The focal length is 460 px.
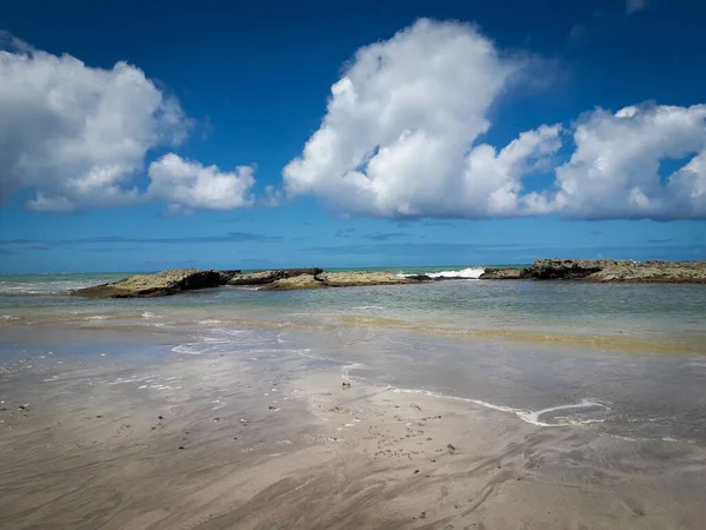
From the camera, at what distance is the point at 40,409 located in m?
7.55

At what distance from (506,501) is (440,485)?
2.21 feet

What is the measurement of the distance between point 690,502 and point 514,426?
2.35 m

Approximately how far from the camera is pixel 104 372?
33.8 ft

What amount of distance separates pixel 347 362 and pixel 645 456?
6941 millimetres

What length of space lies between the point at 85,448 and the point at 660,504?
6.56 metres

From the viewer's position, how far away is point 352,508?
441cm

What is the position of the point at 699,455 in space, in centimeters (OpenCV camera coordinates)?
(415, 228, 550)

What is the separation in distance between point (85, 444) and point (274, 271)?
166 ft

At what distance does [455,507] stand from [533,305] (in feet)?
74.6

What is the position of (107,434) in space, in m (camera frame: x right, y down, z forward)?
(-3.41, 2.35, 6.38)

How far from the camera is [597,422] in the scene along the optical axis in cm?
672

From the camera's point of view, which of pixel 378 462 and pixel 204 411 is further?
pixel 204 411

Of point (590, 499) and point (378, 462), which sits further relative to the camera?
point (378, 462)

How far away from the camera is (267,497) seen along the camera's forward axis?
4594mm

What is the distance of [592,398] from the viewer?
25.9 ft

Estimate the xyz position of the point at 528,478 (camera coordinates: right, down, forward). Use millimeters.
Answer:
(1910, 2319, 4984)

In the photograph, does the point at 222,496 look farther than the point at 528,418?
No

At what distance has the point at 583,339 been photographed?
14.1 metres

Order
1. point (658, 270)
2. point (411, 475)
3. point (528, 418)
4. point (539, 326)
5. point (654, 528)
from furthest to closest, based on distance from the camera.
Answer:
point (658, 270) → point (539, 326) → point (528, 418) → point (411, 475) → point (654, 528)

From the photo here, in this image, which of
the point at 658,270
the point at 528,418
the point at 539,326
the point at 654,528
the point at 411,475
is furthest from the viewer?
the point at 658,270

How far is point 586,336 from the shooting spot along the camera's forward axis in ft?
48.4

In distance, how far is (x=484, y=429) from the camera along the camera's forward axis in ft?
21.3
